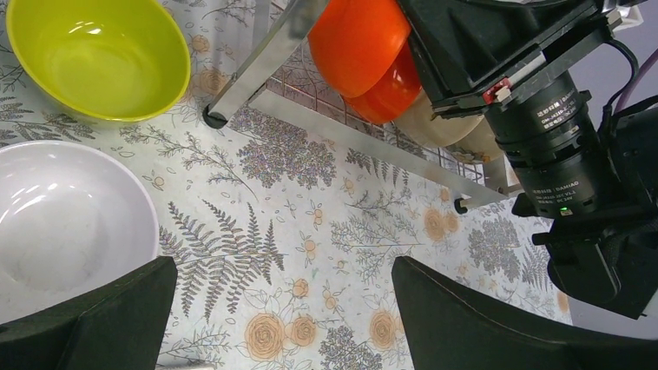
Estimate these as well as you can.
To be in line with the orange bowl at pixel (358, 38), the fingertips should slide 0.047 m to the right.
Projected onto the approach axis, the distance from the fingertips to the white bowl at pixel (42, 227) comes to 0.066 m.
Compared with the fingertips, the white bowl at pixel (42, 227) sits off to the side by 0.160 m to the left.
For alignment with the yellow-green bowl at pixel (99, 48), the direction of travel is left.
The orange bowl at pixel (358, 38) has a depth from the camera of 0.253 m.
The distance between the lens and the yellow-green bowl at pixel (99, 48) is 0.288 m.
